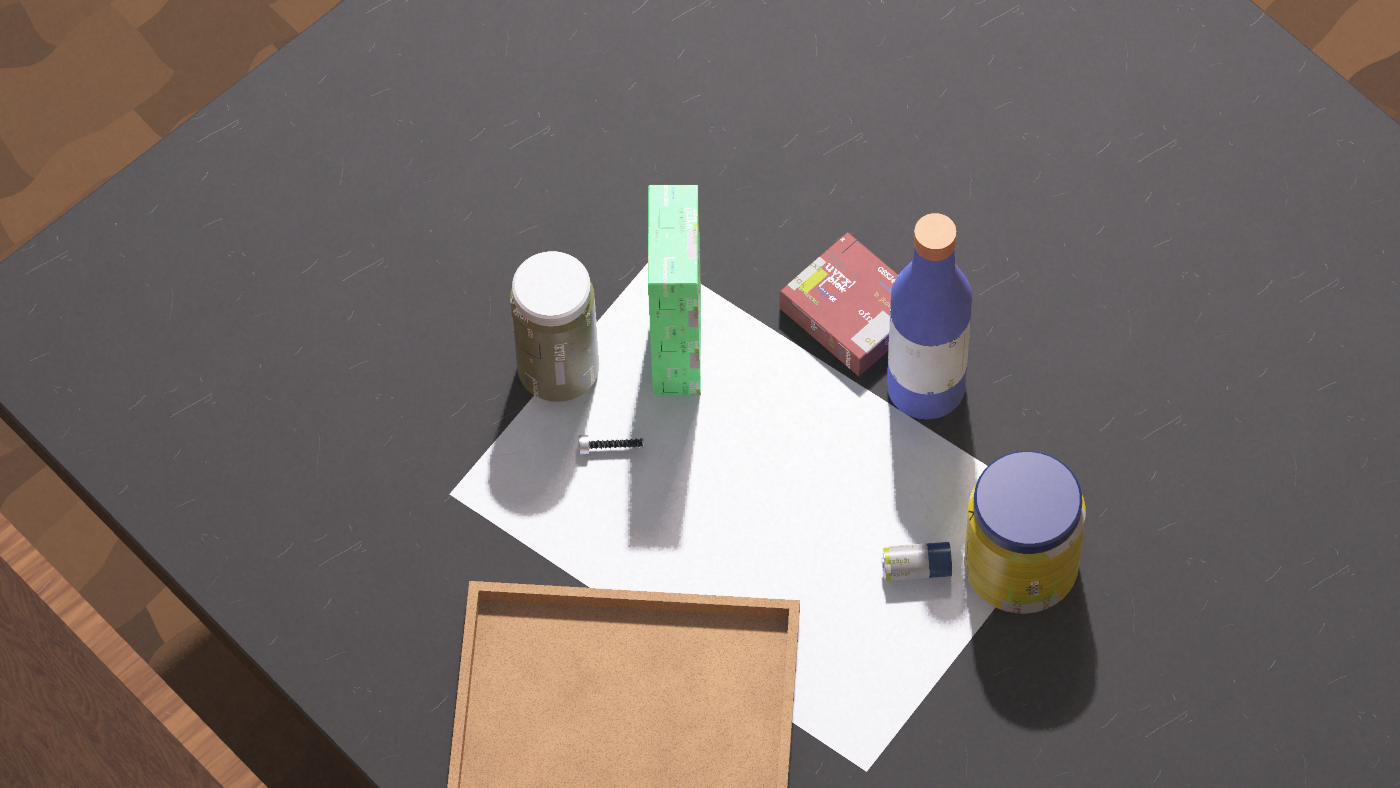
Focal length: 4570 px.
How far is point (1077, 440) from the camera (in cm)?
347.5
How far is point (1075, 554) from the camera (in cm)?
335.8
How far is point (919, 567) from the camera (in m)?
3.401
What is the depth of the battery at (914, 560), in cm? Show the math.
True size: about 5.2 cm
Endpoints: (882, 563), (951, 558)
Apparent size = sqrt((951 - 882)^2 + (563 - 558)^2) = 69 px
Depth = focal length * true size / apparent size = 4570 * 5.2 / 69 = 344.4 cm
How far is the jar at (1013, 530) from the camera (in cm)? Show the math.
True size: about 8.4 cm
Endpoints: (967, 527), (1082, 536)
Apparent size = sqrt((1082 - 967)^2 + (536 - 527)^2) = 115 px
Depth = focal length * true size / apparent size = 4570 * 8.4 / 115 = 333.8 cm
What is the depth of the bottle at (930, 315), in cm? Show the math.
True size: about 5.9 cm
Endpoints: (890, 313), (970, 318)
Apparent size = sqrt((970 - 890)^2 + (318 - 313)^2) = 80 px
Depth = focal length * true size / apparent size = 4570 * 5.9 / 80 = 337.0 cm
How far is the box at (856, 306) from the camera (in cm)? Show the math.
True size: about 8.4 cm
Endpoints: (809, 265), (888, 334)
Apparent size = sqrt((888 - 809)^2 + (334 - 265)^2) = 105 px
Depth = focal length * true size / apparent size = 4570 * 8.4 / 105 = 365.6 cm
